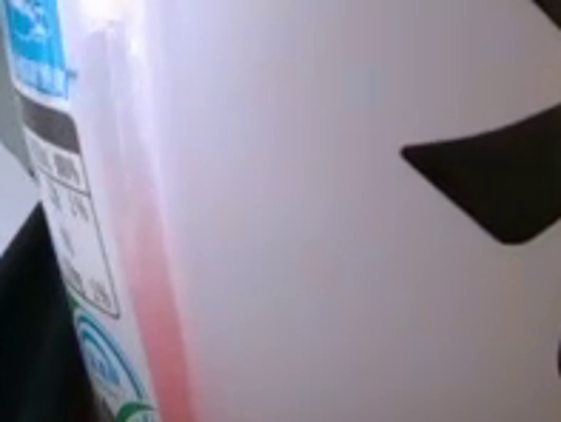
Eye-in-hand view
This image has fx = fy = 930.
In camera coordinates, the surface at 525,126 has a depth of 0.063 meters.
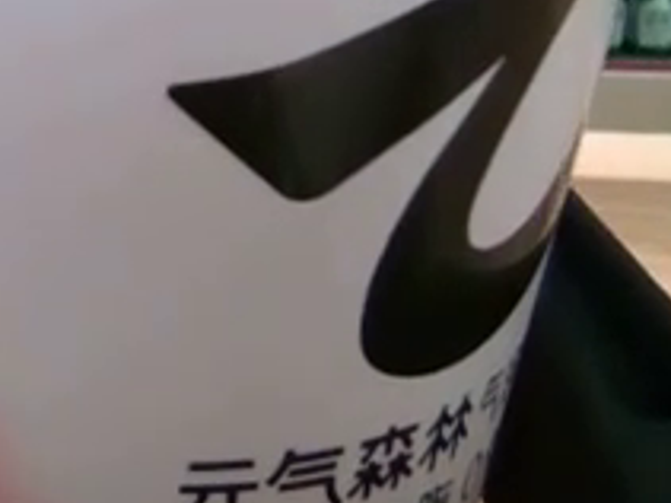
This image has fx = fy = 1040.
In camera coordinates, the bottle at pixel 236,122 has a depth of 0.062 meters.
